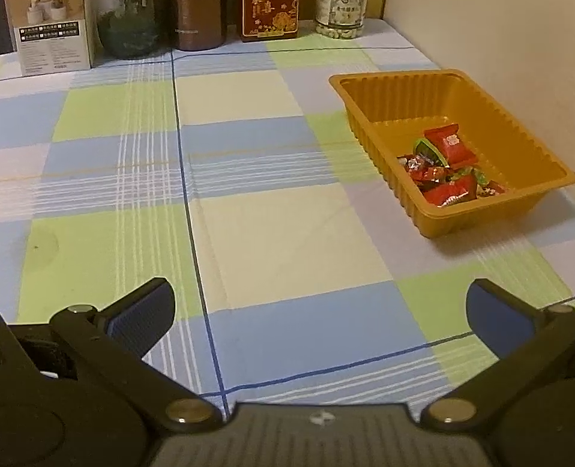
[request] does point <375, 39> sit further than 120 centimeters away from the lens
Yes or no?
[reply] no
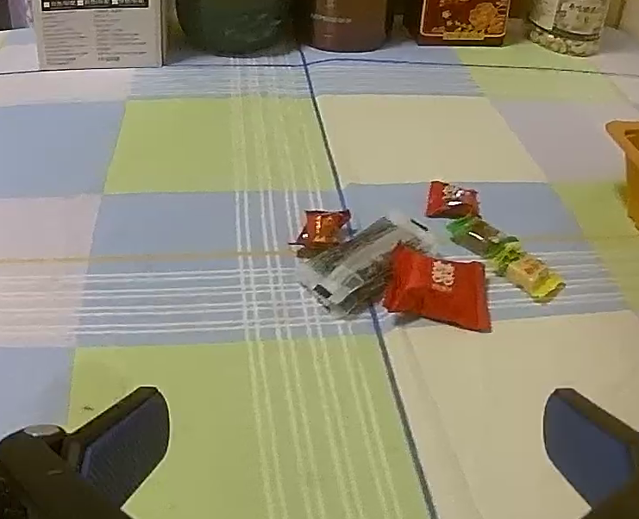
[request] does point <507, 340> sit further than 50 centimeters away from the lens
Yes or no?
[reply] no
